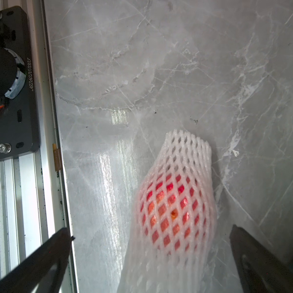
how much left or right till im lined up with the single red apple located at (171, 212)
Right: 1.6 centimetres

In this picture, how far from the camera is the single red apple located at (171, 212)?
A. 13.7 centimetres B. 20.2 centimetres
A

